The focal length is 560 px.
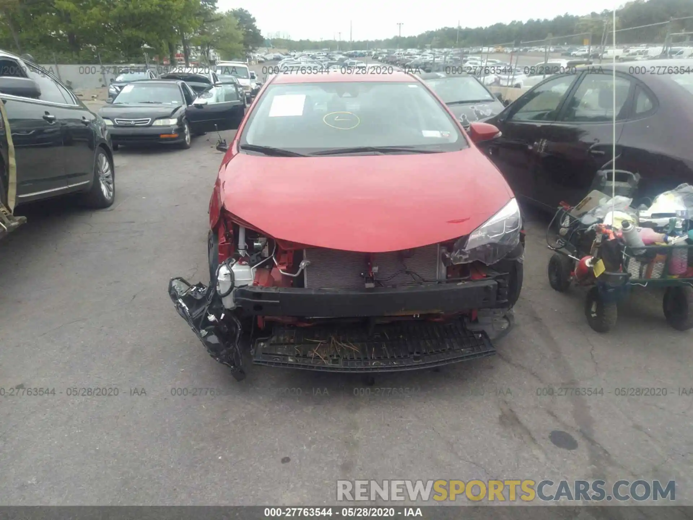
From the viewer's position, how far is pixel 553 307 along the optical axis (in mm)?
4336

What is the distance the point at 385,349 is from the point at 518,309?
154 cm

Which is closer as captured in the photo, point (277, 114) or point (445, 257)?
point (445, 257)

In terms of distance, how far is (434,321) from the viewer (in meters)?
3.36

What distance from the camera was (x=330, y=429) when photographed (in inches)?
116

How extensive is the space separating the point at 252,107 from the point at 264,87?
42 centimetres

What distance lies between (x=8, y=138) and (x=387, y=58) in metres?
40.5

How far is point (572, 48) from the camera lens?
1748cm

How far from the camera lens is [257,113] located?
4.48 meters

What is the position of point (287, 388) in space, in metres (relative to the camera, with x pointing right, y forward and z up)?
(-0.35, 3.30, -0.76)

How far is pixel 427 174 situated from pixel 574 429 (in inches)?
67.4

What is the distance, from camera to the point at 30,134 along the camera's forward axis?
4898 millimetres

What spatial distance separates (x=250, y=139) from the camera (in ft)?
13.6

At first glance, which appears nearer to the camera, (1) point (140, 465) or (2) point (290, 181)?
(1) point (140, 465)

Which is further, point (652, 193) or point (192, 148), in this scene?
point (192, 148)

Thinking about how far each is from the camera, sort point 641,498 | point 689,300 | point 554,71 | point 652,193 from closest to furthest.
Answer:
point 641,498 → point 689,300 → point 652,193 → point 554,71

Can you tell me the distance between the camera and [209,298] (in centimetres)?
328

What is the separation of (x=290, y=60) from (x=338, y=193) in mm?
32916

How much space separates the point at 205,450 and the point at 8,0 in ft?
116

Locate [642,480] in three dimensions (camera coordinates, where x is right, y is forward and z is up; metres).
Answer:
(1.38, 2.60, -1.02)

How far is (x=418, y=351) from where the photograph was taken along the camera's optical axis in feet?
10.4

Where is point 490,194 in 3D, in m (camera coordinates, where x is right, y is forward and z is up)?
(0.87, 3.37, 0.39)

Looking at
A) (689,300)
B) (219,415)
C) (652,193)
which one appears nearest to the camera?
(219,415)
